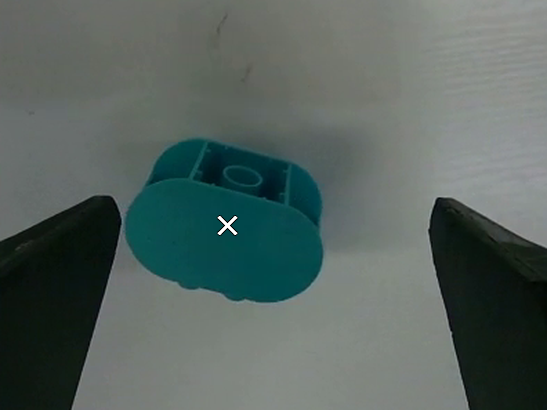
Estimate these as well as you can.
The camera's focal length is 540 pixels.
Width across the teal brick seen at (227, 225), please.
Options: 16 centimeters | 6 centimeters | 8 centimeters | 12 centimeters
6 centimeters
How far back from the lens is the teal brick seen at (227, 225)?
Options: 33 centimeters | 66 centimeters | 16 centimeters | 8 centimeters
16 centimeters
